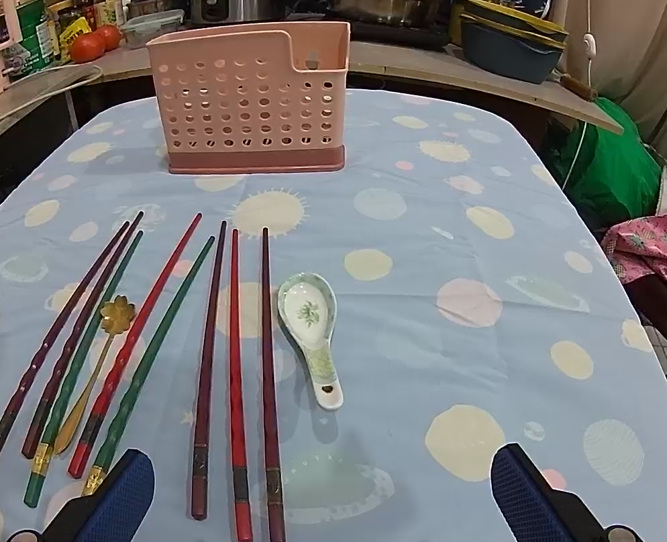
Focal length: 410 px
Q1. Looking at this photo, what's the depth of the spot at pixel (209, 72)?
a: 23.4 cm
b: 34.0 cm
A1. b: 34.0 cm

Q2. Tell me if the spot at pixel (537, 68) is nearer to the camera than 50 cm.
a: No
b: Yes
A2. a: No

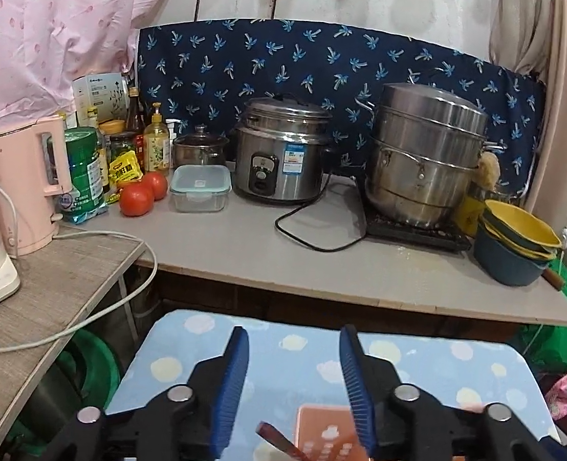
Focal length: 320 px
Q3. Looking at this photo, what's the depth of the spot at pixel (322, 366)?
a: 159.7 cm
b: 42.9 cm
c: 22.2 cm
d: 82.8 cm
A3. b: 42.9 cm

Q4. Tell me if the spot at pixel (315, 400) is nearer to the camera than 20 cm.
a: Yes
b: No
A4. b: No

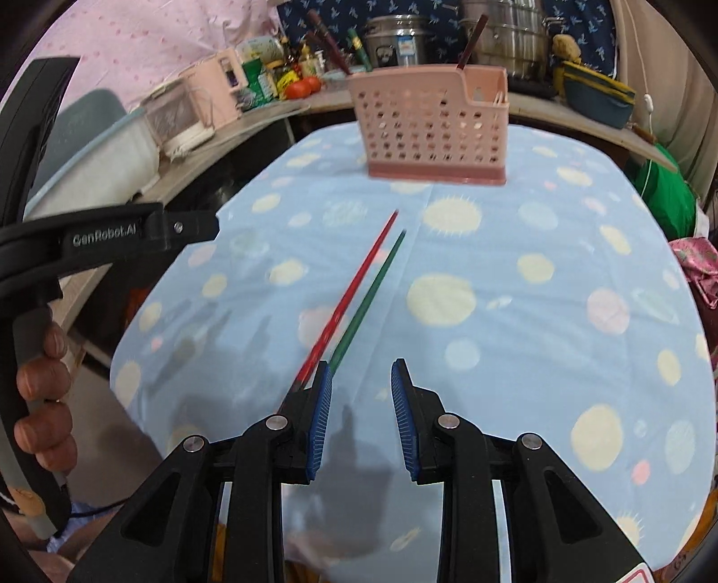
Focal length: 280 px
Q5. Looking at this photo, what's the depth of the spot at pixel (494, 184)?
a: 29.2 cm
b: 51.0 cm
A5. a: 29.2 cm

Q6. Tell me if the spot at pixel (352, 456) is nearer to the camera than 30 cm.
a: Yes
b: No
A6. a: Yes

